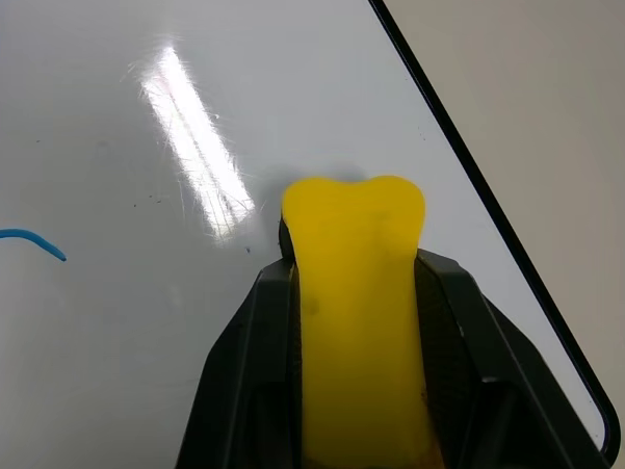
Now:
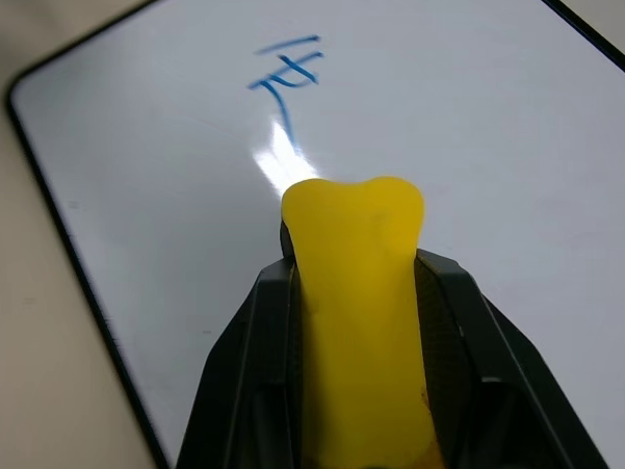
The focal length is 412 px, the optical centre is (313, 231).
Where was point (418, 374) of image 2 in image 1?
moved
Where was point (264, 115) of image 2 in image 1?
out of view
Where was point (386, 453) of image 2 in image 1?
moved
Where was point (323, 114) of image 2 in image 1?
[29, 12]
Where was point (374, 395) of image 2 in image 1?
moved
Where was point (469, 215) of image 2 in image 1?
[188, 176]
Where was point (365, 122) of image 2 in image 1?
[86, 36]
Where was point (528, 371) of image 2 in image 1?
on the gripper
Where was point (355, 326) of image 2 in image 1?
moved
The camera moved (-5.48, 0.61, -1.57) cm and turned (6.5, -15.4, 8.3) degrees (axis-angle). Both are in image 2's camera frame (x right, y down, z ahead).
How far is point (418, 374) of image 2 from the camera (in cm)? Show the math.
Same point in image 1: it moved, so can't triangulate
Depth by eye ≈ 8.3 cm
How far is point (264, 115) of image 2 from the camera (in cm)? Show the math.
Same point in image 1: out of view, so can't triangulate
Depth by eye ≈ 15.0 cm
